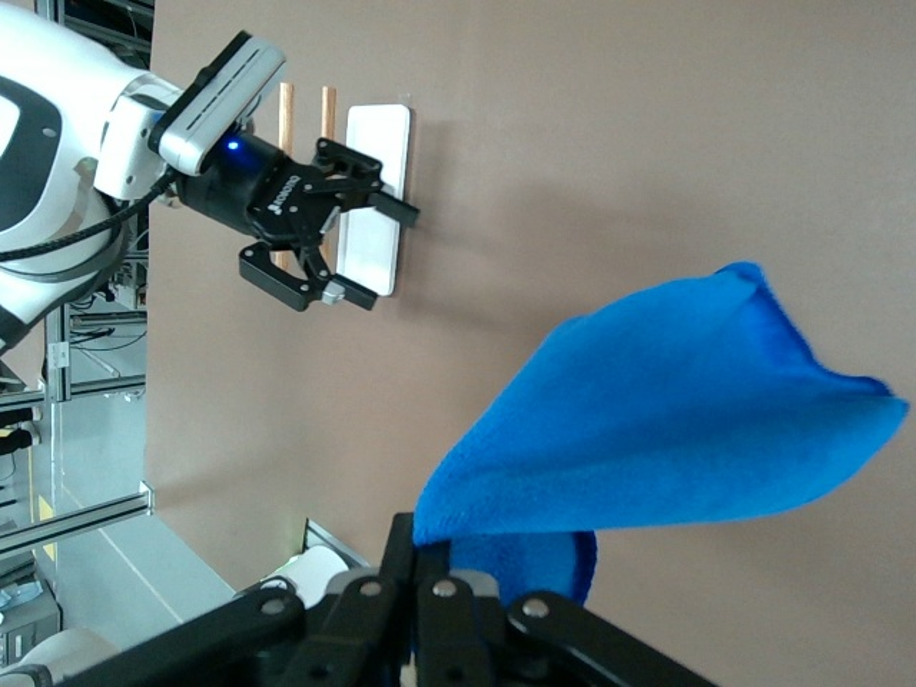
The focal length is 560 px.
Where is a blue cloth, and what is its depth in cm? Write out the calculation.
Pixel: (679, 404)
Edge pixels: (592, 314), (682, 522)
Size in pixels = √((682 - 592)² + (522 - 314)²) = 227 px
True size ≈ 7.7 cm
Depth = focal length · true size / size in pixels = 560 · 7.7 / 227 = 19.0 cm
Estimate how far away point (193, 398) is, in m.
1.11
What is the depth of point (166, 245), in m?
1.12
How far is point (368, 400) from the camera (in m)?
0.79
